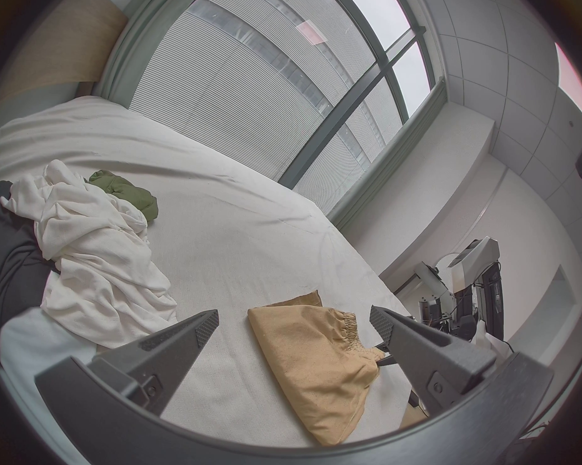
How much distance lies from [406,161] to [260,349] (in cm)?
243.6

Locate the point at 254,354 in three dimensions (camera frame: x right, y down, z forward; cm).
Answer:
(-5.4, 18.2, 20.4)

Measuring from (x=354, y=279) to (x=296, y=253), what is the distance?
336 millimetres

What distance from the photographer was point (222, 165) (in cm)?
74.4

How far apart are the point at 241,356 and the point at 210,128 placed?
4.013ft

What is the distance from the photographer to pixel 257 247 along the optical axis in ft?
1.37

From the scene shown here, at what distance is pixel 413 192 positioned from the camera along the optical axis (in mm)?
1661

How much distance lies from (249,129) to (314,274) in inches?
43.66

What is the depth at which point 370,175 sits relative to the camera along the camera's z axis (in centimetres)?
167.3

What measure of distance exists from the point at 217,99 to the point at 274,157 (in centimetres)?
63.9

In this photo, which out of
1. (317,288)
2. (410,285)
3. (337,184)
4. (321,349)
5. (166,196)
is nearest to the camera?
(321,349)

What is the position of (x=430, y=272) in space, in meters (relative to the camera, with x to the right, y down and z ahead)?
(1.809, 0.525, 1.676)

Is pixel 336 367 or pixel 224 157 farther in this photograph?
pixel 224 157

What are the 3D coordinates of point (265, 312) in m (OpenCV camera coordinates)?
(-0.040, 0.129, 0.242)

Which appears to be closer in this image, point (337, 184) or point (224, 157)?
point (224, 157)

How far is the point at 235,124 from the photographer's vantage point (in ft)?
3.18

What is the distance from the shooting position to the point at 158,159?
387mm

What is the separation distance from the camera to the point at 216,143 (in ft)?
3.25

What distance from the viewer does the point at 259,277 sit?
34.1 cm

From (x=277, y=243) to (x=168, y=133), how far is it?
754 millimetres

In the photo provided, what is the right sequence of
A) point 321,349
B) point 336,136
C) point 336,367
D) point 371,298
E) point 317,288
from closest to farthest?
point 336,367, point 321,349, point 317,288, point 371,298, point 336,136

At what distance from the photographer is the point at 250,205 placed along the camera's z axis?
58.8 centimetres
